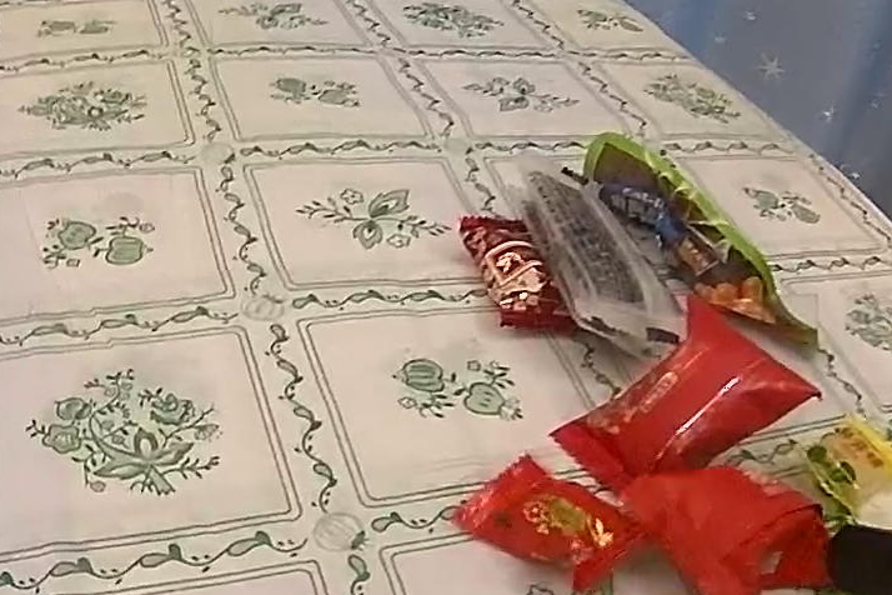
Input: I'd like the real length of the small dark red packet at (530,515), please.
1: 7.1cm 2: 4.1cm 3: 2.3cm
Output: 2
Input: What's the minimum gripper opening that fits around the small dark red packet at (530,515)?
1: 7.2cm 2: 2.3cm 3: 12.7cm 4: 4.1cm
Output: 2
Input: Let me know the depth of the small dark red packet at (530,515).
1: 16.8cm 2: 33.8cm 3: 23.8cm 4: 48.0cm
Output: 3
